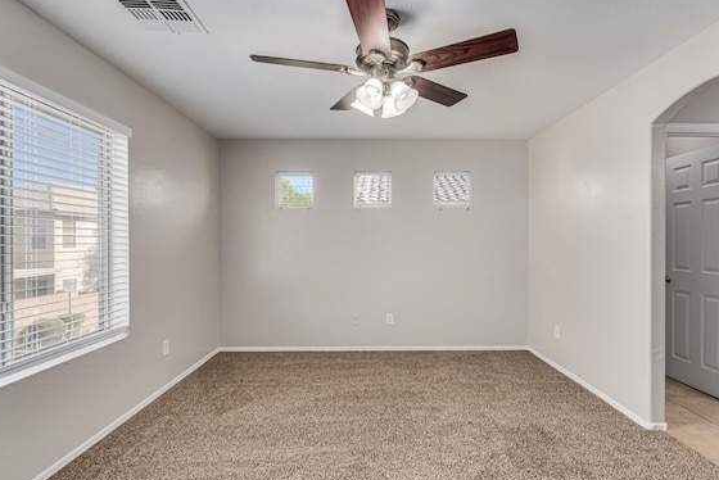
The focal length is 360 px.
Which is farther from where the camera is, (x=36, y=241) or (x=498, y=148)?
(x=498, y=148)

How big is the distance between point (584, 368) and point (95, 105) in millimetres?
4160

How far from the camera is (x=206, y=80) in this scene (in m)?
2.69

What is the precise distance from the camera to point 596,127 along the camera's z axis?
2.91 meters

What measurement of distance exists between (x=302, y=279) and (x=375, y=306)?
0.91 meters

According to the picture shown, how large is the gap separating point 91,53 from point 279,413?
268 centimetres

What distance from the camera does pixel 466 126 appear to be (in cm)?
367

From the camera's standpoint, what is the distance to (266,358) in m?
3.92

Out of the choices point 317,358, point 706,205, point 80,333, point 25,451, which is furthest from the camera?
point 317,358

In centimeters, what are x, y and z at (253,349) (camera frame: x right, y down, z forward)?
(-122, 127, 419)

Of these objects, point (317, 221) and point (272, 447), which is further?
point (317, 221)

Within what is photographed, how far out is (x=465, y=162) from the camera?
4.20 m

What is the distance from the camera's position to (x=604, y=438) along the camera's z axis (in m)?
2.23

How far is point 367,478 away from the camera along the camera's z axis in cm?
190

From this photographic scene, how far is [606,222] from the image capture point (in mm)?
2781

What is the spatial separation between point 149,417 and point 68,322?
911 millimetres

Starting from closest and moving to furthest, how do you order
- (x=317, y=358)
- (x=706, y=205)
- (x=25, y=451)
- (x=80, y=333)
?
(x=25, y=451) < (x=80, y=333) < (x=706, y=205) < (x=317, y=358)

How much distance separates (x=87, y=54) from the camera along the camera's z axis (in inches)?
90.3

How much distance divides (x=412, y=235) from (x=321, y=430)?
2.39m

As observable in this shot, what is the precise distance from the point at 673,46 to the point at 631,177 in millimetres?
813

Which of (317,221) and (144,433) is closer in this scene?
(144,433)

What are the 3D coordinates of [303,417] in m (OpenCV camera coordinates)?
(-0.40, 1.28, 2.58)

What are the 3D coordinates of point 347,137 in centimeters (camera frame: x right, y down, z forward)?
(-13, -115, 412)
